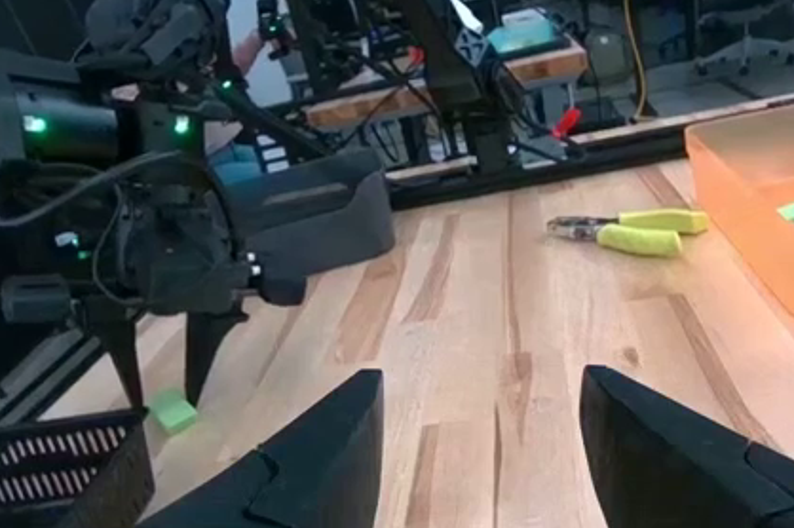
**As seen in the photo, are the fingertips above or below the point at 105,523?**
Above.

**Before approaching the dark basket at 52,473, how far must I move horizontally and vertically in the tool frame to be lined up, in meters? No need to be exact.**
Left 0.24 m, down 0.17 m.

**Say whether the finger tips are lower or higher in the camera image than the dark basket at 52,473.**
Higher.

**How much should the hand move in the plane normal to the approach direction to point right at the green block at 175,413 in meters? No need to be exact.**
Left 0.19 m, down 0.17 m.

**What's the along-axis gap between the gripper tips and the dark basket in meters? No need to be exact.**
0.21 m.

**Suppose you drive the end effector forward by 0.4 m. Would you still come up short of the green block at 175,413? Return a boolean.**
False

